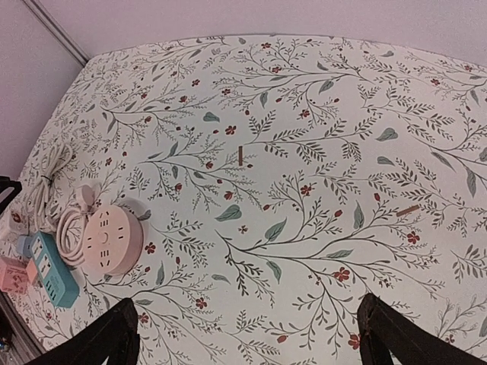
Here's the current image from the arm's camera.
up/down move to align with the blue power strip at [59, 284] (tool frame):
7.5 inches down
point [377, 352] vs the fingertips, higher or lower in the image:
lower
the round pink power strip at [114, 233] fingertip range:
11.4 inches
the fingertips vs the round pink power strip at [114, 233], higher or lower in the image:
lower
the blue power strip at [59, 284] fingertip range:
15.0 inches
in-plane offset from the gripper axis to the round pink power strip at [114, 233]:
7.0 inches left, then 4.4 inches down
